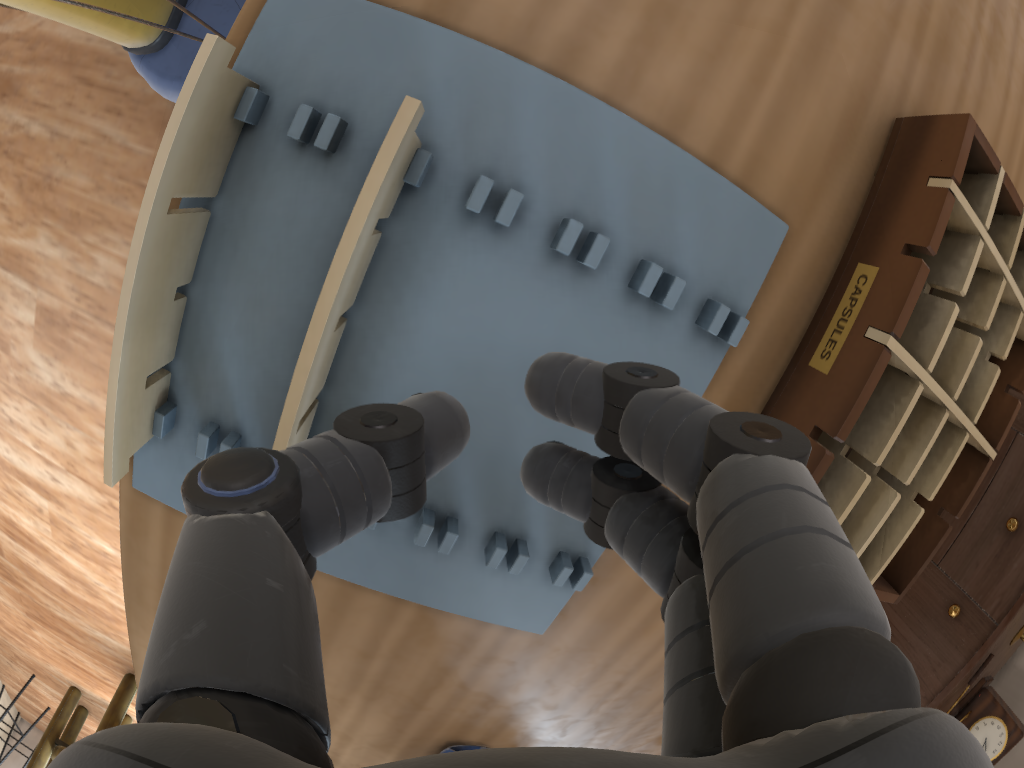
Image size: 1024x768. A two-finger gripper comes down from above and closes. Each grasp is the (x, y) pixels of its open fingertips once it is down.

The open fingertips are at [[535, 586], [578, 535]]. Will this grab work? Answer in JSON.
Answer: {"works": true}

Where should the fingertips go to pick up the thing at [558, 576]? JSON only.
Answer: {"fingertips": [[541, 584], [577, 540]]}

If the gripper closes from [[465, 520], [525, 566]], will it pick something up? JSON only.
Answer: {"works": false, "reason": "blocked"}

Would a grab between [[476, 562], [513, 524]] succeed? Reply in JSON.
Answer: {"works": true}

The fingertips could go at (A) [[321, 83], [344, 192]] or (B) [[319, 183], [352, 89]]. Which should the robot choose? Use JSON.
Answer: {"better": "B", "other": "blocked"}

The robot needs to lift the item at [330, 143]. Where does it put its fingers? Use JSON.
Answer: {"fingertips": [[317, 183], [352, 89]]}

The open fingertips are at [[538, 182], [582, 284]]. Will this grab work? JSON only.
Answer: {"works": false, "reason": "blocked"}

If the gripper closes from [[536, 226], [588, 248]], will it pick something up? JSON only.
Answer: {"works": false, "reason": "blocked"}

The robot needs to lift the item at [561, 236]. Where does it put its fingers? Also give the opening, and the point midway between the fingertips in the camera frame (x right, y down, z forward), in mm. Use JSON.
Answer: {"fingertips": [[537, 284], [585, 184]], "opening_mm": 53, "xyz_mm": [23, -70, 220]}

